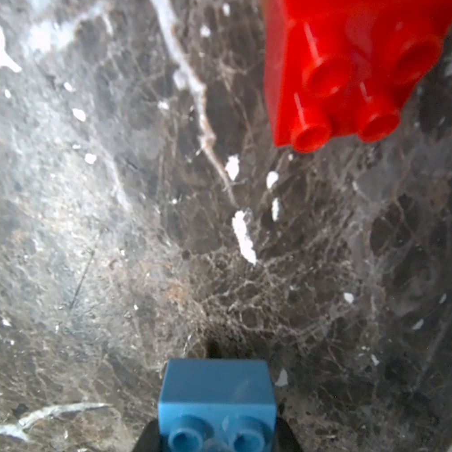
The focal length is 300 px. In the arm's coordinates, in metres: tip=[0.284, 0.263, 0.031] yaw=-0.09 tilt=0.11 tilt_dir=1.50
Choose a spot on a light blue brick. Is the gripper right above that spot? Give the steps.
Light blue brick: pixel (216, 400)
Spot straight below the gripper: (212, 434)
Error right in the picture ~ 0.001 m
Error up in the picture ~ 0.020 m
Picture right, in the arm's axes = (cos(yaw), sin(yaw)) = (cos(-0.09), sin(-0.09)) = (0.996, -0.090)
Picture up, in the arm's axes = (-sin(yaw), cos(yaw)) = (0.090, 0.996)
Move = error right * picture right + error up * picture up = 0.001 * (0.996, -0.090) + 0.020 * (0.090, 0.996) = (0.003, 0.020) m
Target = tip + move = (0.284, 0.263) + (0.003, 0.020) = (0.287, 0.283) m
Distance to move = sqrt(0.003**2 + 0.020**2) = 0.02022 m
Lined up (within 0.02 m)? 0.02022 >= 0.02, so no
